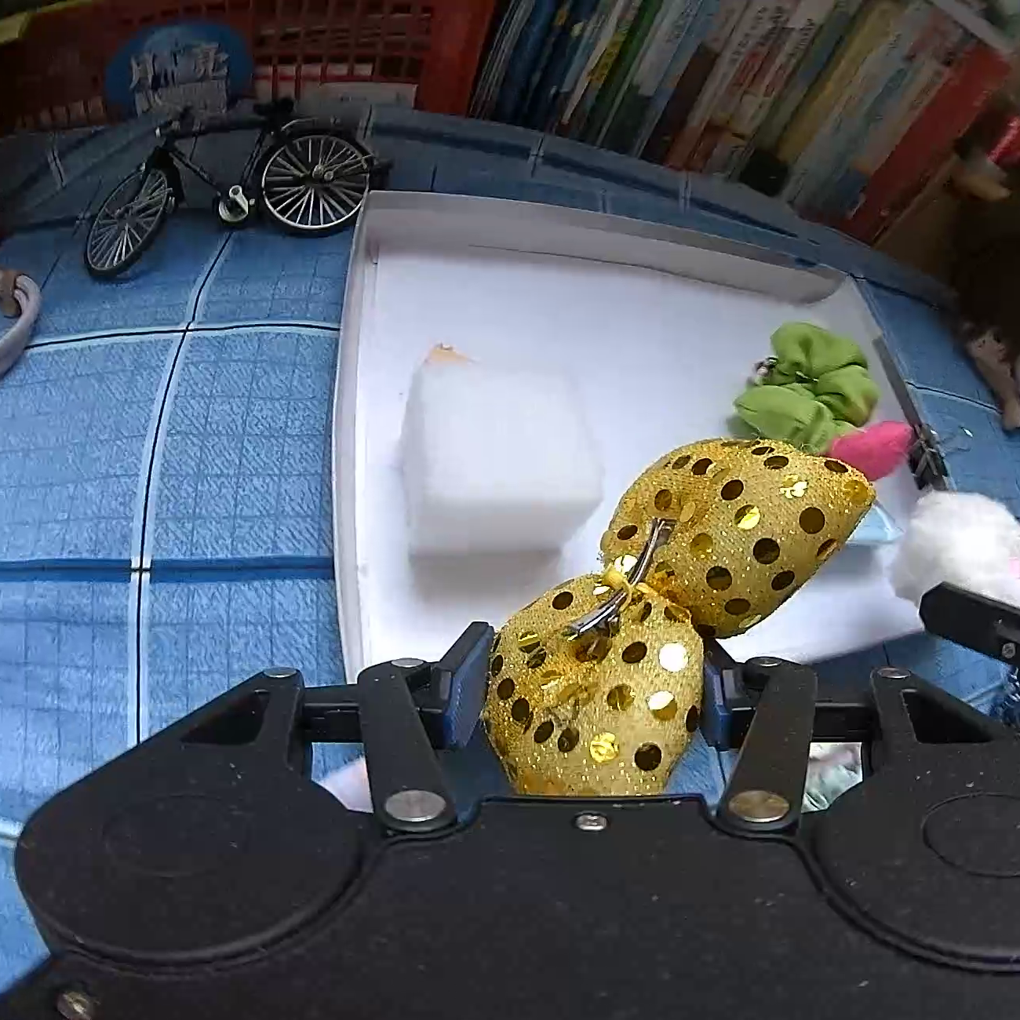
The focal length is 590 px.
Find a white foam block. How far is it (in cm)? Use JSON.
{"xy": [500, 464], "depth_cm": 18.6}
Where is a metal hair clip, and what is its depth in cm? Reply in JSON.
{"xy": [644, 559], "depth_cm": 13.4}
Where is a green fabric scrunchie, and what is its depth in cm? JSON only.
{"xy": [814, 385], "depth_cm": 27.2}
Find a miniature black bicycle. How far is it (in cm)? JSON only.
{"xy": [226, 189], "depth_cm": 23.1}
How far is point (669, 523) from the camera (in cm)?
13.7
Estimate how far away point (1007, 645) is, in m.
0.146
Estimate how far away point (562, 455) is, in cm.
19.6
